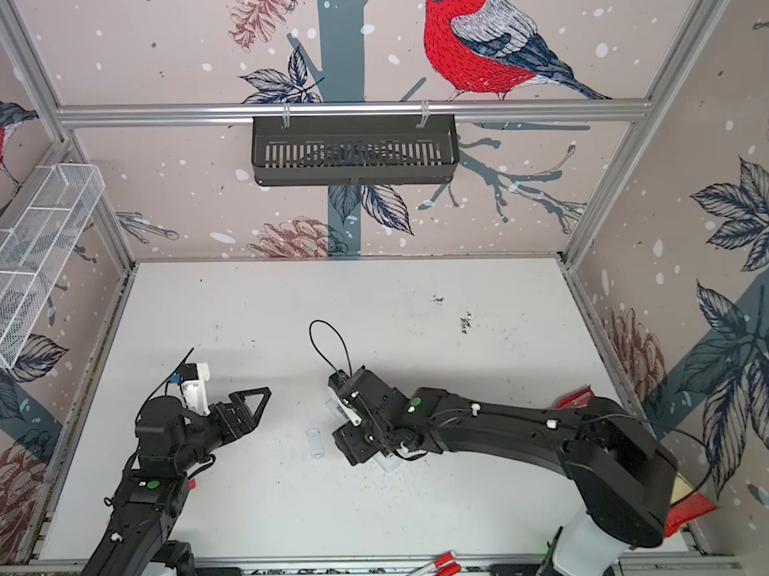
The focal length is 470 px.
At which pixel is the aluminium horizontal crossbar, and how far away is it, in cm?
(65, 116), 96.4 cm
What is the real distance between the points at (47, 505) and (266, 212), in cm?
78.9
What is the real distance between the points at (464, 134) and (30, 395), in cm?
104.5
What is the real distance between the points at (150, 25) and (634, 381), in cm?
121.9
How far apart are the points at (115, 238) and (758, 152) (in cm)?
131.5
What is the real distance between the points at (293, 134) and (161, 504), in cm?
71.6
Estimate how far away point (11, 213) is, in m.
0.833
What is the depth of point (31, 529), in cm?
87.2
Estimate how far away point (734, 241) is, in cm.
75.0
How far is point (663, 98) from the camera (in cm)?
91.3
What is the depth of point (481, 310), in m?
1.125
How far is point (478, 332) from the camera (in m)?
1.095
